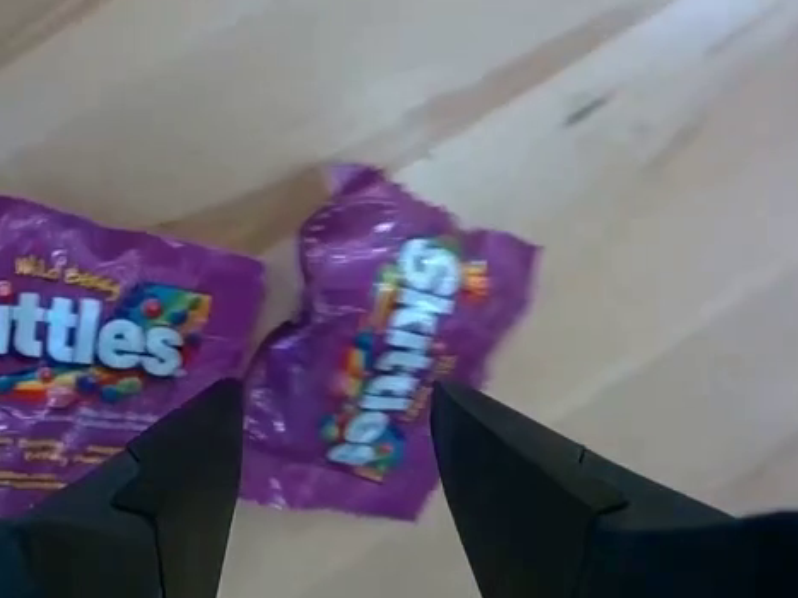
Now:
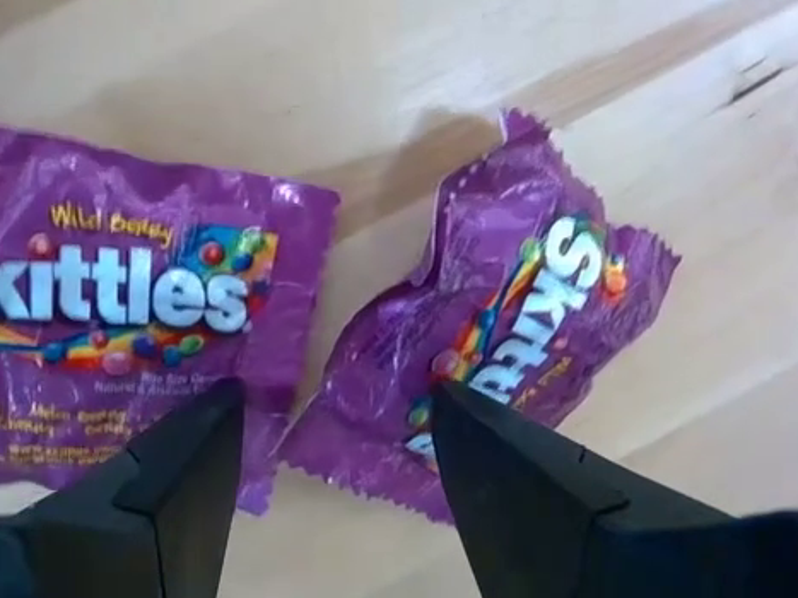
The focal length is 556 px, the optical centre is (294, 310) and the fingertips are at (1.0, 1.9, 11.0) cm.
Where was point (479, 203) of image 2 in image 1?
[335, 241]
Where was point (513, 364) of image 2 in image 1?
[401, 372]
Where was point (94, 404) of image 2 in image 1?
[35, 432]
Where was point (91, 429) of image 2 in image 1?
[30, 455]
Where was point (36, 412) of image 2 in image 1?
out of view
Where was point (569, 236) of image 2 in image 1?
[422, 253]
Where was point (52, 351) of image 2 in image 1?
[2, 382]
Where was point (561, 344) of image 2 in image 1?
[441, 346]
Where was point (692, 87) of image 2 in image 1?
[532, 115]
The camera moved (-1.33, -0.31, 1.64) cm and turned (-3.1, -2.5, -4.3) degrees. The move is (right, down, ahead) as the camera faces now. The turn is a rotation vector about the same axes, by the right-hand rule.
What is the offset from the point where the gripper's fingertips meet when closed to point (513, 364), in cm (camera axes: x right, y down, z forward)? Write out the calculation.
Same point in image 1: (401, 372)
Lens distortion: small
Without the rotation = (401, 372) rotated by (3.1, 2.5, 4.3) degrees = (422, 351)
Shift in x = 422 - 513 = -91 px
Pixels from centre = 422 - 294 = 128 px
Depth = (focal length * move right - pixels from centre * move ahead) / shift = (556 * (-1.33) - 128 * 1.64) / (-91) = (-739.48 - 209.92) / (-91) = -949.4 / (-91) = 10.4 cm
Right of the camera = (x - centre x) * depth / focal length = (513 - 294) * 10.4 / 556 = 4.1 cm
Down from the camera = (y - centre y) * depth / focal length = (364 - 310) * 10.4 / 556 = 1.0 cm
Offset = (right, down, depth) - fingertips = (4.1, 1.0, 10.4) - (1.0, 1.9, 11.0) = (3.1, -0.9, -0.6) cm
Is that point where the fingertips would close? maybe
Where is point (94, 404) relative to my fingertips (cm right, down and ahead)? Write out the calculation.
Same point in image 1: (35, 432)
Lens distortion: small
Without the rotation = (35, 432) rotated by (3.1, 2.5, 4.3) degrees = (59, 381)
Shift in x = 59 - 94 = -35 px
Pixels from centre = 59 - 294 = -235 px
Depth = (focal length * move right - pixels from centre * move ahead) / shift = (556 * (-1.33) - (-235) * 1.64) / (-35) = (-739.48 - (-385.4)) / (-35) = -354.08 / (-35) = 10.1 cm
Right of the camera = (x - centre x) * depth / focal length = (94 - 294) * 10.1 / 556 = -3.6 cm
Down from the camera = (y - centre y) * depth / focal length = (404 - 310) * 10.1 / 556 = 1.7 cm
Offset = (right, down, depth) - fingertips = (-3.6, 1.7, 10.1) - (1.0, 1.9, 11.0) = (-4.6, -0.2, -0.9) cm
Is that point where the fingertips would close? maybe
